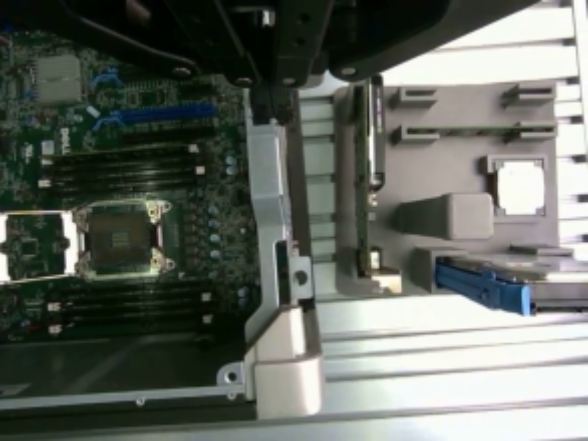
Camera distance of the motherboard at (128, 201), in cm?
Estimated at 34.6cm.
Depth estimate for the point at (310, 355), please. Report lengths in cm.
It's about 19.9cm away.
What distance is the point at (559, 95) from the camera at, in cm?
About 36.4cm from the camera.
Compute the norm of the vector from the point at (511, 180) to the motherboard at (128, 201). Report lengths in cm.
I get 36.6cm.
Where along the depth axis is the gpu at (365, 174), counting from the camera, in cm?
Estimated at 28.9cm.
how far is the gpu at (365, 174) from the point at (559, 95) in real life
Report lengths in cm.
Just about 24.3cm.
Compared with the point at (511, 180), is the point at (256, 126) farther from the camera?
no
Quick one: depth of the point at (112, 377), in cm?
22.9cm.
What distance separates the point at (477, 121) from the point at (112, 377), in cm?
About 38.0cm, straight-line.
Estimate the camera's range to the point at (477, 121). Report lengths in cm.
About 35.7cm.
